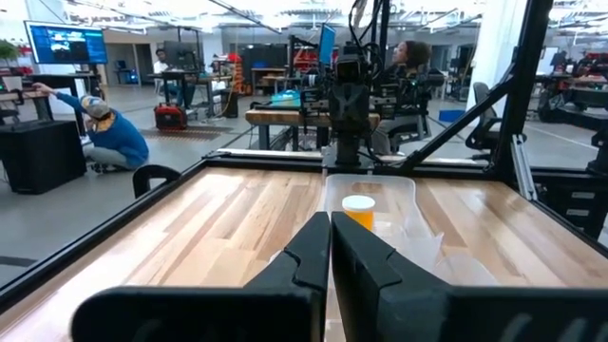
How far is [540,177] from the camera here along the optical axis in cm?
73.3

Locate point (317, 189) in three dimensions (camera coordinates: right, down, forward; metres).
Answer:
(0.026, 0.036, 0.691)

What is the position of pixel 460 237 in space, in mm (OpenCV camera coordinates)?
(253, 104, 502)

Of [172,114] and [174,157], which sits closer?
[174,157]

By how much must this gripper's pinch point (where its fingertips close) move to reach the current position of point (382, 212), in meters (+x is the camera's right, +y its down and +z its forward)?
(0.134, 0.055, 0.474)

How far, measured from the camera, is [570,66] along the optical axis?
14.373 feet

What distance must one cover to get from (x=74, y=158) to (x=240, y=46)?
2823 mm

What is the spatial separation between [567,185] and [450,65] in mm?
4220

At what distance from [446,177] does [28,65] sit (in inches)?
177.90

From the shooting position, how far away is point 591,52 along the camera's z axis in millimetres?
4263

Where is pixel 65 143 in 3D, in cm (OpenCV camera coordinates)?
(-239.2, -29.3, 302.0)

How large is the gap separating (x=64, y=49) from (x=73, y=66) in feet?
0.639

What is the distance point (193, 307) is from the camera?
35mm

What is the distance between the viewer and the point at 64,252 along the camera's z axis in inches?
16.23

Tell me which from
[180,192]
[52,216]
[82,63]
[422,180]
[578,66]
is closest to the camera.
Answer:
[180,192]

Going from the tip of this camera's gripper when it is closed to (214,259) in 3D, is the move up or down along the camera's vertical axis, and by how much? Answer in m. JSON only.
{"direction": "down", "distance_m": 0.103}

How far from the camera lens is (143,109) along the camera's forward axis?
16.517 ft

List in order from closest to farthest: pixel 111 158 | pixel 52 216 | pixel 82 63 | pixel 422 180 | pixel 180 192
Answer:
pixel 180 192
pixel 422 180
pixel 52 216
pixel 111 158
pixel 82 63

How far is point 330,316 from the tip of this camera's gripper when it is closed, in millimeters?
266

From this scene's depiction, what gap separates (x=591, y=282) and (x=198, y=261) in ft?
1.712

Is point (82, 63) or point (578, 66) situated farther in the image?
point (578, 66)

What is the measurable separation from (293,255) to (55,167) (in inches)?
146.60

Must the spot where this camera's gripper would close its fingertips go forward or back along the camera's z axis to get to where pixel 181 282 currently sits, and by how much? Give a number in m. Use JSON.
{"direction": "forward", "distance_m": 0.275}

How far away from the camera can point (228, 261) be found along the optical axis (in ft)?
1.405

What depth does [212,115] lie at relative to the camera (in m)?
5.198

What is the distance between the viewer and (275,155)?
887mm

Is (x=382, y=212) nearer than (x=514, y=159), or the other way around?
(x=382, y=212)
